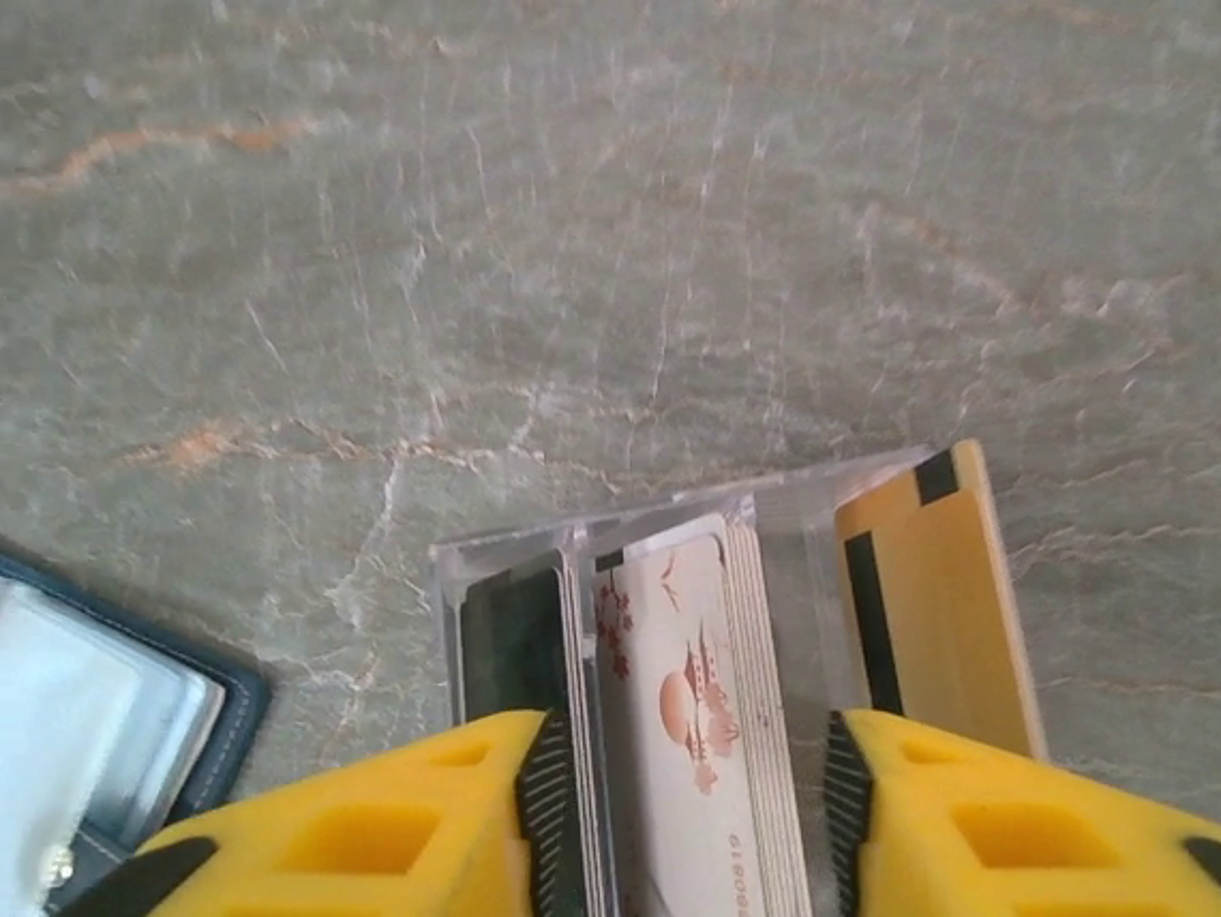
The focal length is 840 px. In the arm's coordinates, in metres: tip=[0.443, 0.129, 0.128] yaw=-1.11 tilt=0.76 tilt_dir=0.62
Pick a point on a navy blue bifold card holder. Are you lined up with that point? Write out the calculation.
Navy blue bifold card holder: at (148, 710)
Spot straight below the gripper: (737, 729)
Offset right in the picture ≈ -0.151 m
Offset up in the picture ≈ 0.000 m
Picture right, in the arm's axes = (cos(yaw), sin(yaw)) = (cos(-1.11), sin(-1.11)) = (0.445, -0.896)
Picture up, in the arm's axes = (-sin(yaw), cos(yaw)) = (0.896, 0.445)
Move = offset right * picture right + offset up * picture up = -0.151 * (0.445, -0.896) + 0.000 * (0.896, 0.445) = (-0.067, 0.135) m
New position = tip + move = (0.443, 0.129) + (-0.067, 0.135) = (0.376, 0.264) m
Distance to move = sqrt((-0.067)^2 + 0.135^2) = 0.151 m
Lined up (within 0.02 m)? 0.151 >= 0.02, so no
